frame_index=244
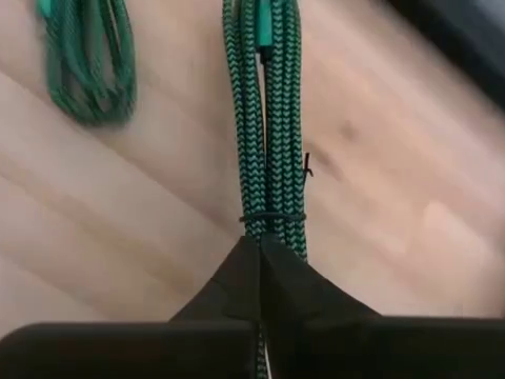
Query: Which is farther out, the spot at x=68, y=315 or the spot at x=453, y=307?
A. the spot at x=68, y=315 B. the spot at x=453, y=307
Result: B
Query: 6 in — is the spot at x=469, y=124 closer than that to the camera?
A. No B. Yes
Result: A
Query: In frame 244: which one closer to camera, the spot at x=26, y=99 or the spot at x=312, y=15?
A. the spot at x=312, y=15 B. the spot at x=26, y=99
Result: B
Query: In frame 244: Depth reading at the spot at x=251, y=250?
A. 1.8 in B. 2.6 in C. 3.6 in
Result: C
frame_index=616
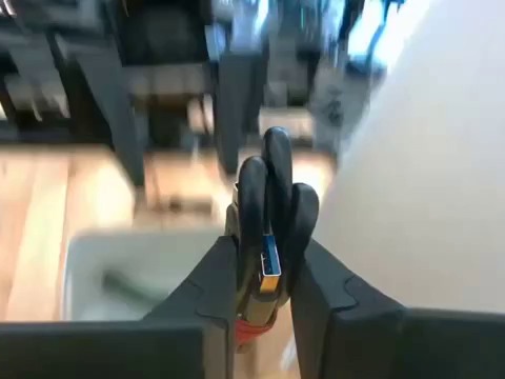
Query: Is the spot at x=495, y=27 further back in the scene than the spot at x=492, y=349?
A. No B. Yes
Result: B
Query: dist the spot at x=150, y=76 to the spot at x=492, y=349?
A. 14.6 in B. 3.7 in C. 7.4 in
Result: C
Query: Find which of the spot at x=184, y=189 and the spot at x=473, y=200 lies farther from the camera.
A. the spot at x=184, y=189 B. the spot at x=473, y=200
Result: A
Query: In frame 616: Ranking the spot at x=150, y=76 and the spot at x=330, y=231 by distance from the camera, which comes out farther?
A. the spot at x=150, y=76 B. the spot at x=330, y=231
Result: B
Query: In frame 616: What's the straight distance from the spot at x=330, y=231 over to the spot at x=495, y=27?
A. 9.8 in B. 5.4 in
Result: B
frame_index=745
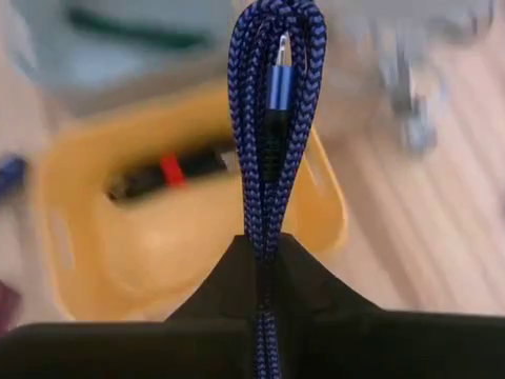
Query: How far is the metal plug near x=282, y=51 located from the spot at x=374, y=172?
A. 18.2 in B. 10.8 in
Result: B
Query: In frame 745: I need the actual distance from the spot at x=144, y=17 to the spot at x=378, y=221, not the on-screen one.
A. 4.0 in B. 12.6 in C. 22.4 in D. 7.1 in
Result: B
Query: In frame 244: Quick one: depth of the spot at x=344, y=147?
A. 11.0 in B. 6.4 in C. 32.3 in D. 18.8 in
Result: B
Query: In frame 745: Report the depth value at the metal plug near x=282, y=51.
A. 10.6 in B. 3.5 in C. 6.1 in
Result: B
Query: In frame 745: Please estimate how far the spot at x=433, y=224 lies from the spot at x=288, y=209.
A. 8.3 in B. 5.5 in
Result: B
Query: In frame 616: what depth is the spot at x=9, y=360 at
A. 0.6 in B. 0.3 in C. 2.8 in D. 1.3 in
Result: D
